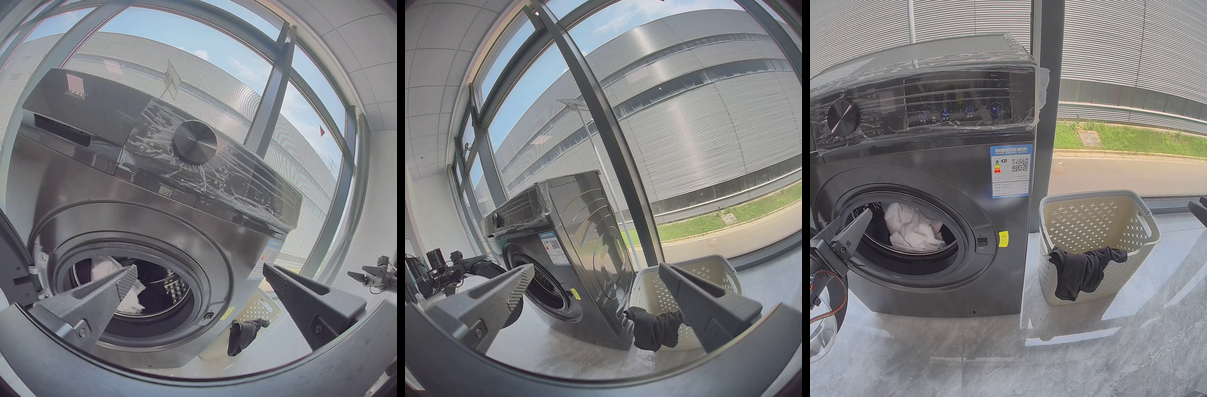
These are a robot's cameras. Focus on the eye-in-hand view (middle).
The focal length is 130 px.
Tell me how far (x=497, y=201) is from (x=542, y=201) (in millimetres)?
1558

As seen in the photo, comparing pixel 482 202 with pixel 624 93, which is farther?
pixel 482 202

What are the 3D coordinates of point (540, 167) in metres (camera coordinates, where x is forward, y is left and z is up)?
(1.000, 0.501, 0.244)

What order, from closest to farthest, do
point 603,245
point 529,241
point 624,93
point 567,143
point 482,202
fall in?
point 529,241 → point 603,245 → point 624,93 → point 567,143 → point 482,202

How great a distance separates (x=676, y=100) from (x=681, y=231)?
0.695m

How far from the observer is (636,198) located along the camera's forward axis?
0.646 metres

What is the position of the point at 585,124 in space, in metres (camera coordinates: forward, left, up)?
(0.739, 0.102, 0.446)

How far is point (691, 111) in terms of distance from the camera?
526 millimetres

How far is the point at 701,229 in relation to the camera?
64.6 cm

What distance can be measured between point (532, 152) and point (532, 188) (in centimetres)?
87.8

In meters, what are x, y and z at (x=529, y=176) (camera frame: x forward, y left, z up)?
(1.090, 0.657, 0.199)

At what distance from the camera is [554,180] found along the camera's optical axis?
0.377 m

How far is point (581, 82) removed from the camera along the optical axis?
561 millimetres

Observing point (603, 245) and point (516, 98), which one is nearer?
point (603, 245)

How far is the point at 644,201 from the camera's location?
70.5cm

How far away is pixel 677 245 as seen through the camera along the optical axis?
0.715 metres

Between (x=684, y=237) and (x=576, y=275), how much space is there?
64.2 centimetres

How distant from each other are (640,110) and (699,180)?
0.478 metres

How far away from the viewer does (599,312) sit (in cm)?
37.7

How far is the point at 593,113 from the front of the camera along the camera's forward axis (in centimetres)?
59.1

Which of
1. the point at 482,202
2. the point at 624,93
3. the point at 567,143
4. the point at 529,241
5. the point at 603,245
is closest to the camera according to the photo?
the point at 529,241

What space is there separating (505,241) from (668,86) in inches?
42.62

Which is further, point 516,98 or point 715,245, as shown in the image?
point 516,98
